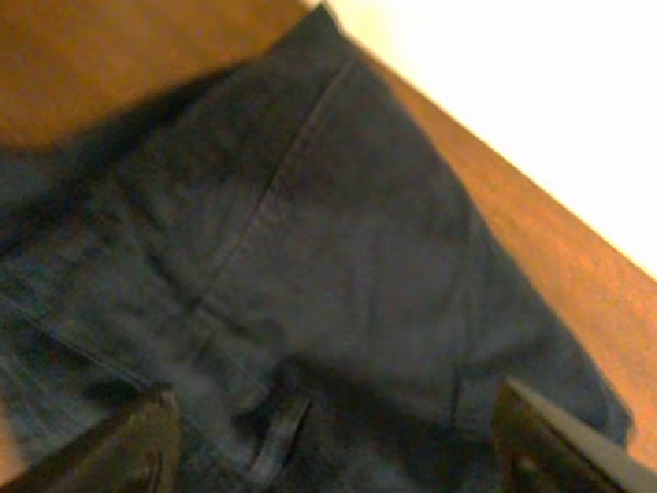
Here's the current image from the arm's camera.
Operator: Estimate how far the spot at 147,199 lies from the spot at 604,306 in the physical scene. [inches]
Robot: 11.6 inches.
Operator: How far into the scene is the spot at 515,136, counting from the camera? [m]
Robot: 0.295 metres.
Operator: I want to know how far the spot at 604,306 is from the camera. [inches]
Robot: 11.2 inches.
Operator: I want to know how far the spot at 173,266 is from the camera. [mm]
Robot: 249 millimetres.
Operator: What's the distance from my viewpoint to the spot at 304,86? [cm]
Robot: 30.2 centimetres.
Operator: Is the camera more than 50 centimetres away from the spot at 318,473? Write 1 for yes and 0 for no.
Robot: 0
